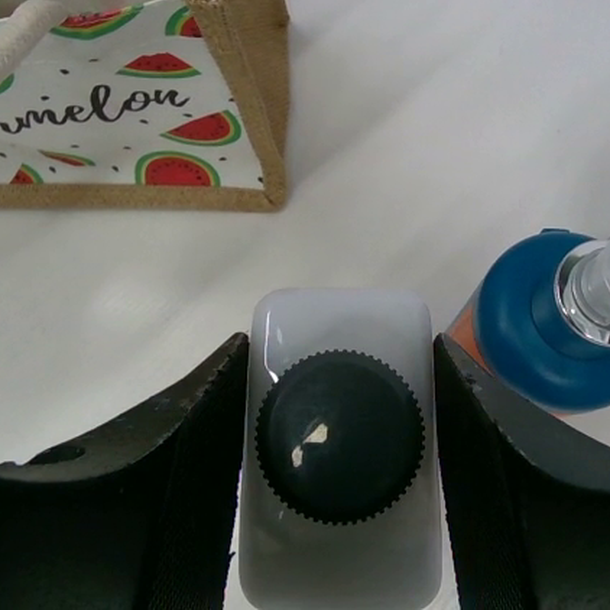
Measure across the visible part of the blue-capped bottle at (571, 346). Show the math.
True size ≈ 5.3 cm
Opposite edges: (566, 232), (574, 412)
Size in pixels = √((574 − 566)² + (412 − 232)²) = 180 px
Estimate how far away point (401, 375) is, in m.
0.133
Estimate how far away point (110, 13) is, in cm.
18.3
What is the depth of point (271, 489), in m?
0.121
